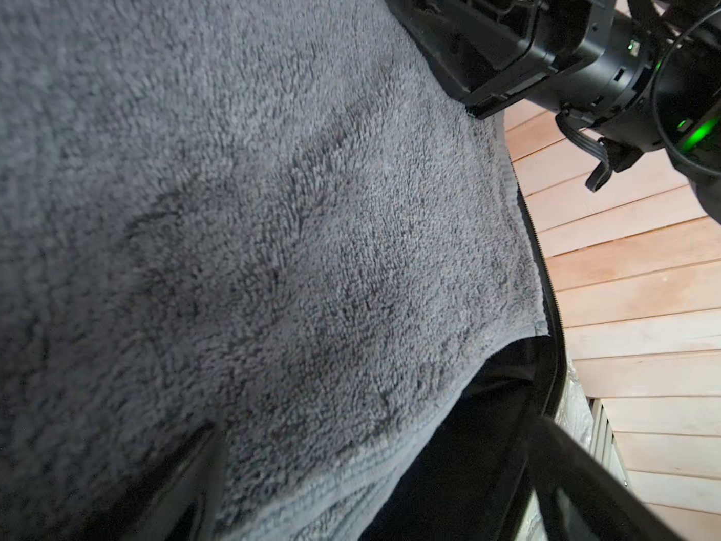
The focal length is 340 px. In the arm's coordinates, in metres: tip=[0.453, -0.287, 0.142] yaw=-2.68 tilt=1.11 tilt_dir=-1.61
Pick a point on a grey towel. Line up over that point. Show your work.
Grey towel: pixel (207, 215)
Spot straight below the gripper: (335, 440)
Offset right in the image ~ -0.048 m
Offset up in the image ~ 0.053 m
Image right, in the arm's axes = (cos(yaw), sin(yaw)) = (cos(-2.68), sin(-2.68)) = (-0.895, -0.445)
Image up, in the arm's axes = (-sin(yaw), cos(yaw)) = (0.445, -0.895)
Move = offset right * image right + offset up * image up = -0.048 * (-0.895, -0.445) + 0.053 * (0.445, -0.895) = (0.067, -0.026) m
New position = tip + move = (0.453, -0.287) + (0.067, -0.026) = (0.520, -0.313) m
Distance to move = sqrt(0.067**2 + (-0.026)**2) = 0.072 m
Already lined up (within 0.02 m)? 0.072 >= 0.02, so no
